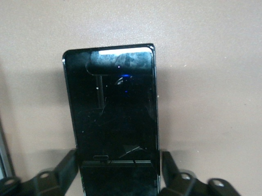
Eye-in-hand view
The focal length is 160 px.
> If you stretched a string from the surface at (73, 167) straight to the phone at (112, 109), how long would it be?
about 64 mm
> If you stretched a string from the surface at (163, 157) straight to the surface at (10, 35), how long would it be?
about 162 mm
> If you stretched a string from the surface at (37, 170) straight to the surface at (254, 50), how long would it be?
about 226 mm
> If you stretched a string from the surface at (214, 93) straight to the surface at (225, 130), how long would it be?
about 39 mm
> what depth is the surface at (37, 170) at
about 154 mm
> The phone at (112, 109) and the surface at (225, 130): how much farther off is the second one?
about 24 mm
